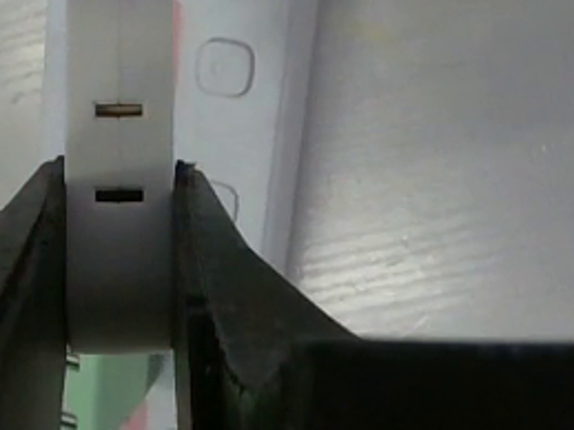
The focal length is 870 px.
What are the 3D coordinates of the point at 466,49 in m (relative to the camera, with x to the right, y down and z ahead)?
(0.051, -0.048, 0.256)

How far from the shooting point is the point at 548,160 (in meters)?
0.260

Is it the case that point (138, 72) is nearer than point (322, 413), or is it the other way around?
point (322, 413)

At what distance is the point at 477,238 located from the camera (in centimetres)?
27.2

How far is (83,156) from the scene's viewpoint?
0.125 m

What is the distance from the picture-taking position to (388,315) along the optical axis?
11.27 inches

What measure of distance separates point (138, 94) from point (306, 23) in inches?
4.88

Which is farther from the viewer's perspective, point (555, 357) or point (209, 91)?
point (209, 91)

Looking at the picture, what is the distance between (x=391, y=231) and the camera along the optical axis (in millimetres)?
278

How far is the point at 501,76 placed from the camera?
0.840 feet

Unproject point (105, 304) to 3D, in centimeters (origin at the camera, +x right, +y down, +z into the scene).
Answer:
(-2.6, 1.3, 12.4)

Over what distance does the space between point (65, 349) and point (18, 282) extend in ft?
0.070

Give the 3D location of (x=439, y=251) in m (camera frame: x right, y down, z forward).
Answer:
(0.045, 0.010, 0.276)

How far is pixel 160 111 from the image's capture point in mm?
129

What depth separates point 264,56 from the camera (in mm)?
241

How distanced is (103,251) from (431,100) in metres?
0.164

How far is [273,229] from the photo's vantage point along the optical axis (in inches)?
10.33

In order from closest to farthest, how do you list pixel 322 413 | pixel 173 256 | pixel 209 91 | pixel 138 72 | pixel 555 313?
pixel 322 413 → pixel 173 256 → pixel 138 72 → pixel 209 91 → pixel 555 313

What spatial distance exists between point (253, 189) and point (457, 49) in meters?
0.071

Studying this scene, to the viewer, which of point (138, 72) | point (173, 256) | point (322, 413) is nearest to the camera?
point (322, 413)

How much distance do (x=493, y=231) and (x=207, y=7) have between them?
10.7 centimetres

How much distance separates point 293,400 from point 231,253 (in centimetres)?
7.2
